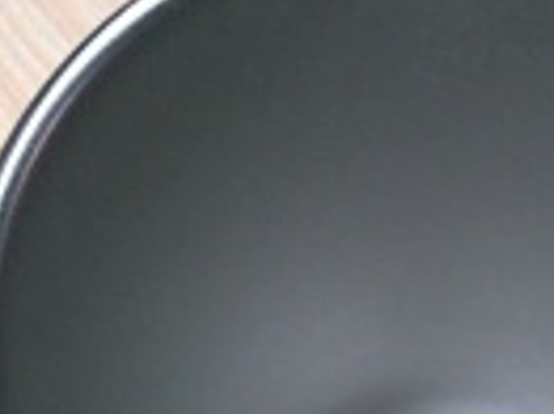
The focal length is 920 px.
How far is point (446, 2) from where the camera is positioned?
0.084 meters

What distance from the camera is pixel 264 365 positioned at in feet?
0.342

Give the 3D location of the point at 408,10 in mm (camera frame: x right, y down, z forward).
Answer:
(12, -17, 84)

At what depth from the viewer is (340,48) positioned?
0.283 feet

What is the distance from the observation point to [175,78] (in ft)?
0.264

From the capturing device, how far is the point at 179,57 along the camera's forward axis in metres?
0.080

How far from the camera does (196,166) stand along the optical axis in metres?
0.086

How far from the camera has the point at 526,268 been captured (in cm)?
10.5

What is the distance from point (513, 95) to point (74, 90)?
41 mm

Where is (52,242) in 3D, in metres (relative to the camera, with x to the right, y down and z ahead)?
(-0.017, 0.003, 0.073)

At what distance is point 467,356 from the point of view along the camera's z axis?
0.122m

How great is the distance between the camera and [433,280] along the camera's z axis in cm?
11.0

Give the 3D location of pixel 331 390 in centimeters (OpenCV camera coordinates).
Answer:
(0.7, 2.4, 11.8)
